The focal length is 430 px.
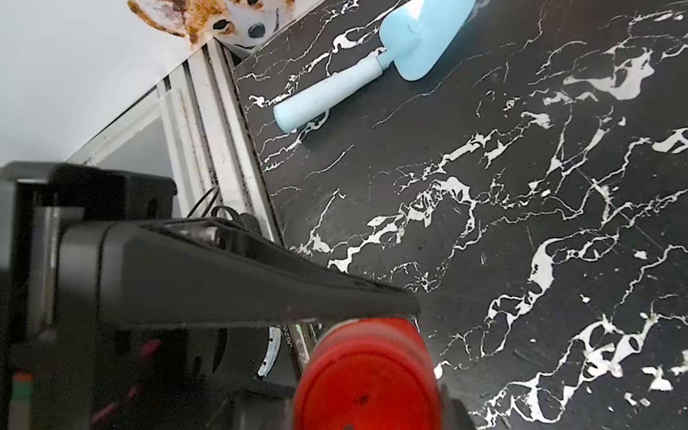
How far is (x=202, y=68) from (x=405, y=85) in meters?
0.247

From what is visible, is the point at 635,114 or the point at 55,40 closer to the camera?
the point at 635,114

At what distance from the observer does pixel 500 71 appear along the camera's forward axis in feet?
1.058

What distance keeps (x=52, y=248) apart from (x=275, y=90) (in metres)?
0.345

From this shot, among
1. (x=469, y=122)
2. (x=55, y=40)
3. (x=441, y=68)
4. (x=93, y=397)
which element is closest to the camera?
(x=93, y=397)

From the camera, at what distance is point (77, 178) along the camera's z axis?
0.111 m

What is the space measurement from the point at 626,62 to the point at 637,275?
0.451 feet

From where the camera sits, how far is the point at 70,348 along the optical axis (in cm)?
9.9

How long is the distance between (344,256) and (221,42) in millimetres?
295

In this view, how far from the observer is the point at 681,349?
0.240 meters

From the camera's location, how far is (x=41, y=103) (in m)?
0.482

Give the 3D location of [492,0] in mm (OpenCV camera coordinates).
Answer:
(123, -167, 338)

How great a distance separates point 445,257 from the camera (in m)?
0.314

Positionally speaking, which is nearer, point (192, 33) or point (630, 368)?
point (630, 368)

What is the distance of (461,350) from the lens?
296 mm

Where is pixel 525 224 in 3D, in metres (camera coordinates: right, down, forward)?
(0.127, 0.006, 0.292)

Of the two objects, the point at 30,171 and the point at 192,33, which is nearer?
the point at 30,171

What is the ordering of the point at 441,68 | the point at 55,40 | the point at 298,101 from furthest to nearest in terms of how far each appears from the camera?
the point at 55,40 → the point at 298,101 → the point at 441,68

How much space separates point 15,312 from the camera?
0.101 meters

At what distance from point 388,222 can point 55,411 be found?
0.263 meters

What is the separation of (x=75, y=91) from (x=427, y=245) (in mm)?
418

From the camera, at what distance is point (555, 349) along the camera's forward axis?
0.270 metres

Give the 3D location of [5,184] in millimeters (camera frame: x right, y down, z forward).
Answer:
(-76, -7, 101)
